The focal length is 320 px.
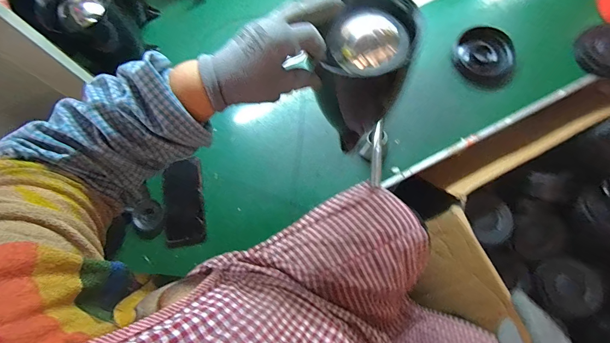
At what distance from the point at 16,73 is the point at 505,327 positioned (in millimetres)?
756

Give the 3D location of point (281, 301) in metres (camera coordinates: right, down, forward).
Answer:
(-0.026, 0.147, 0.363)

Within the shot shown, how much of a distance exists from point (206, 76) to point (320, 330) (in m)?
0.298

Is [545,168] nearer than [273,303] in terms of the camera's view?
No

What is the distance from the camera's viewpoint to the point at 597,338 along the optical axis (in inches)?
25.98

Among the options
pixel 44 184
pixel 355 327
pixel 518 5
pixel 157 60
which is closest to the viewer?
pixel 44 184

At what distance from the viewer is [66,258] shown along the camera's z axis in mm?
241

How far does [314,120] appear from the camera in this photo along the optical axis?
0.682 metres

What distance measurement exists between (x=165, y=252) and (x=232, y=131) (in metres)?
0.270

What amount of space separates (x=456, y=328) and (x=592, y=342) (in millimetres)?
361

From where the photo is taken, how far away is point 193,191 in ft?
2.091

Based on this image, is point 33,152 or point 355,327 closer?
point 33,152

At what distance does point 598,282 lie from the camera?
68.0cm

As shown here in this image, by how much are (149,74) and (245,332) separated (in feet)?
0.833

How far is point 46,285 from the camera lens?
22.3cm

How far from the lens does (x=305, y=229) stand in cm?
57.7

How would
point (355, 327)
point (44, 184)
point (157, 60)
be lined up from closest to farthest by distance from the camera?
point (44, 184) < point (157, 60) < point (355, 327)

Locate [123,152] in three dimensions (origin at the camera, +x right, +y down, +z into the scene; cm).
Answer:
(-18.1, -1.9, 32.1)

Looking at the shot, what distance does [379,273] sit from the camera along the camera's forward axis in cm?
51.2

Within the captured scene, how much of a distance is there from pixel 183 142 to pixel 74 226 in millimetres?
121

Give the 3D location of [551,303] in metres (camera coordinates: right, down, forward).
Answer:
(0.528, 0.283, 0.688)

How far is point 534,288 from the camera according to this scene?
705 mm

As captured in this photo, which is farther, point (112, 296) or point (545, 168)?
point (545, 168)
